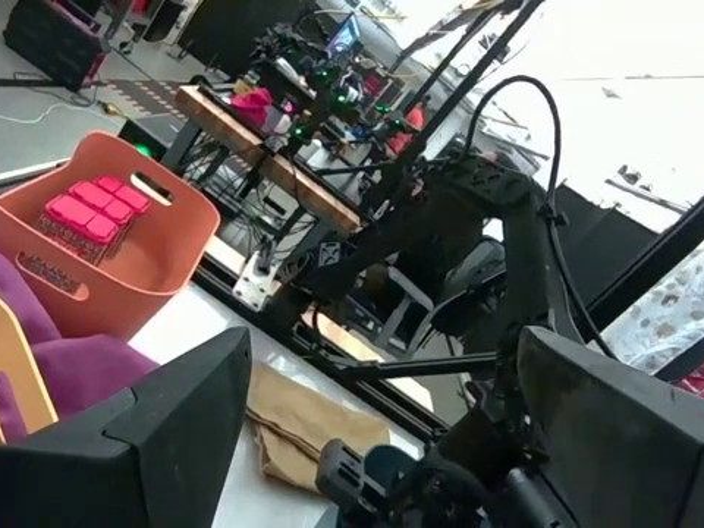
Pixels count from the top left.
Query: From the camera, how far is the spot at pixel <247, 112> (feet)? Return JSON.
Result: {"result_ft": 6.3}
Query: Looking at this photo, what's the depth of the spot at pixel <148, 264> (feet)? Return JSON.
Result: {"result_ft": 2.0}
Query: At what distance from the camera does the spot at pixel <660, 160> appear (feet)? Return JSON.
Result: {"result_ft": 13.9}
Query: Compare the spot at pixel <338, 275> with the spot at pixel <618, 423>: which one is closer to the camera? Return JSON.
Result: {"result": "spot at pixel <618, 423>"}
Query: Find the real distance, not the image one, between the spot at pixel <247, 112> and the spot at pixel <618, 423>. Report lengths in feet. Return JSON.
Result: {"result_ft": 6.6}
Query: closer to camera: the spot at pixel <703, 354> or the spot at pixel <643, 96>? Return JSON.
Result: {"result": "spot at pixel <703, 354>"}
